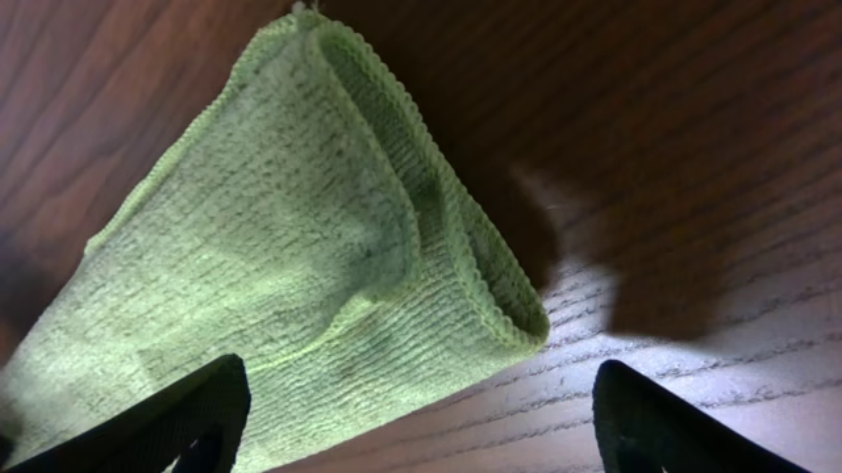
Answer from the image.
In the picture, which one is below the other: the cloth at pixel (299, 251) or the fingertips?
The fingertips appear below the cloth at pixel (299, 251) in the picture.
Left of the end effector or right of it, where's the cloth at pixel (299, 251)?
From what I can see, left.
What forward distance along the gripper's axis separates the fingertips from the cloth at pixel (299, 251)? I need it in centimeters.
Around 2.6 centimeters forward.
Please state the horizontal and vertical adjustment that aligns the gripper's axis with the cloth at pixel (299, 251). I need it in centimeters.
You'd move 3.0 centimeters left and 2.1 centimeters up.
